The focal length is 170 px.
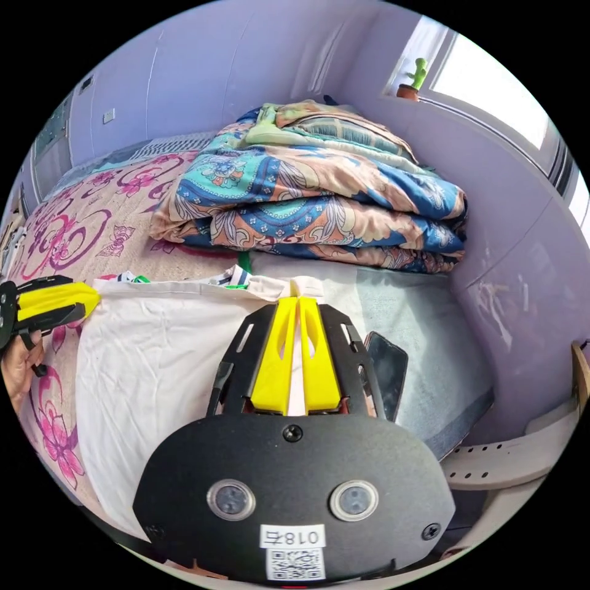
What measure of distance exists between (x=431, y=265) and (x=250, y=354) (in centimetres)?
42.5

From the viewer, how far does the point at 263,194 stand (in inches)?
7.02

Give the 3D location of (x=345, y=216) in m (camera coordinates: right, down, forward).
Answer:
(0.064, -0.109, 0.205)

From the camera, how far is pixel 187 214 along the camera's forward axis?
0.181 m

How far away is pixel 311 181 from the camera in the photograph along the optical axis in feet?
0.583

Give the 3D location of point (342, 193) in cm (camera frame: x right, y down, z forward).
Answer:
(5.9, -13.7, 19.3)

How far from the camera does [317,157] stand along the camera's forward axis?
181 millimetres

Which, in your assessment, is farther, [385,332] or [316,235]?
[385,332]

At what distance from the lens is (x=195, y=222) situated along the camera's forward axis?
0.204 m

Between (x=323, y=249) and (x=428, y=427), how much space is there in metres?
0.324

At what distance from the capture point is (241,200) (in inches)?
7.07

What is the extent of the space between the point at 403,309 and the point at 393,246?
0.121m

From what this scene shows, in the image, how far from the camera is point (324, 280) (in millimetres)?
265

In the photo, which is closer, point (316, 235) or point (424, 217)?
point (316, 235)

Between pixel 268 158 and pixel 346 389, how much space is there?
0.257 m

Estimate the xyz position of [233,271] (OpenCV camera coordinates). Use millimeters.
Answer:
(-82, -38, 215)

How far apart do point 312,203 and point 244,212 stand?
0.084m

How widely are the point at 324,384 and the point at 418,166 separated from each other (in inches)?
20.55

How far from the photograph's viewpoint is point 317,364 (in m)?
0.073

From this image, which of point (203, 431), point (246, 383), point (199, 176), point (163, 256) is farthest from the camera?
point (163, 256)

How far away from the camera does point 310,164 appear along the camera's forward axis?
0.569 ft

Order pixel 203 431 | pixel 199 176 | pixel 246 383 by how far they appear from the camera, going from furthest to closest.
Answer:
pixel 199 176 > pixel 246 383 > pixel 203 431
